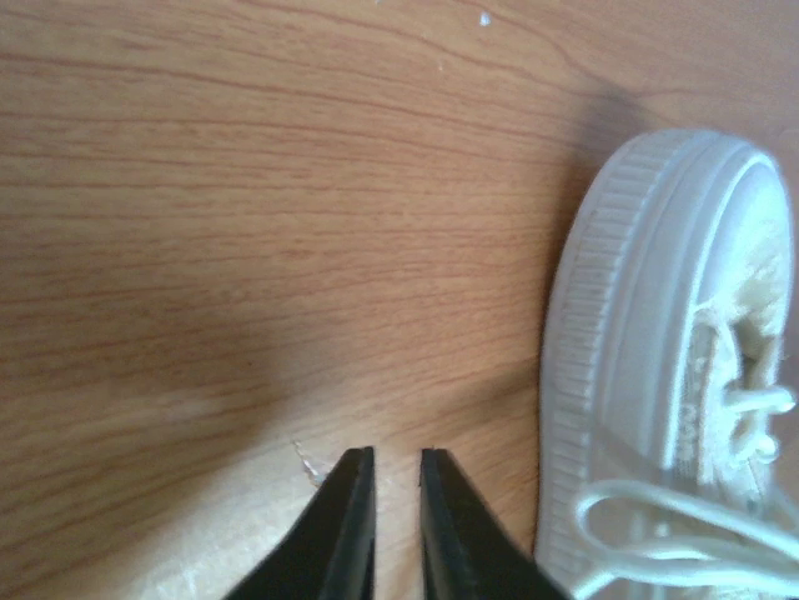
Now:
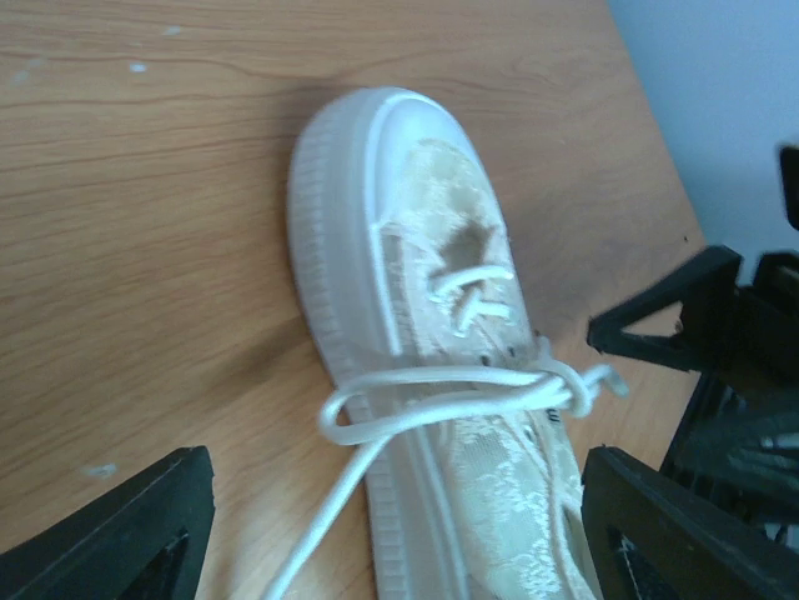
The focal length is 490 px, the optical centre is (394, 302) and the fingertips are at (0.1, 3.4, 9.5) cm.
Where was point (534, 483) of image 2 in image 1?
out of view
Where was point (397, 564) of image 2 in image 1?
out of view
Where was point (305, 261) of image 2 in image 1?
[575, 306]
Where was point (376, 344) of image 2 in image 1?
[643, 443]
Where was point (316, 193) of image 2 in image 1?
[624, 236]
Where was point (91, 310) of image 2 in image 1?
[367, 291]
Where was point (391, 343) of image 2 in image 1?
[665, 450]
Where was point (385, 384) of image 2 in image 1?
[649, 502]
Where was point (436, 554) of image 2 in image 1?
out of view
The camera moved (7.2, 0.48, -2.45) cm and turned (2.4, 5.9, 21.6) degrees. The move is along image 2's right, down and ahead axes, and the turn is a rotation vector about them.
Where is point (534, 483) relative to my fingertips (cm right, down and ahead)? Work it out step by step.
In image 1: out of view, so can't triangulate
Depth ≈ 16.1 cm
Right of the camera = (x − centre x) × depth ÷ focal length = (534 − 394) × 16.1 ÷ 490 = 4.6 cm
Down from the camera = (y − centre y) × depth ÷ focal length = (483 − 302) × 16.1 ÷ 490 = 5.9 cm
Offset = (right, down, depth) − fingertips = (4.6, 5.9, 16.1) − (0.1, 3.4, 9.5) = (4.5, 2.5, 6.6) cm
Between the fingers? no
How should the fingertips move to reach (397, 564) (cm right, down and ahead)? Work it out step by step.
In image 1: out of view, so can't triangulate
Depth ≈ 17.4 cm
Right of the camera = (x − centre x) × depth ÷ focal length = (397 − 394) × 17.4 ÷ 490 = 0.1 cm
Down from the camera = (y − centre y) × depth ÷ focal length = (564 − 302) × 17.4 ÷ 490 = 9.3 cm
Offset = (right, down, depth) − fingertips = (0.1, 9.3, 17.4) − (0.1, 3.4, 9.5) = (0.0, 5.9, 7.9) cm
Between the fingers? no
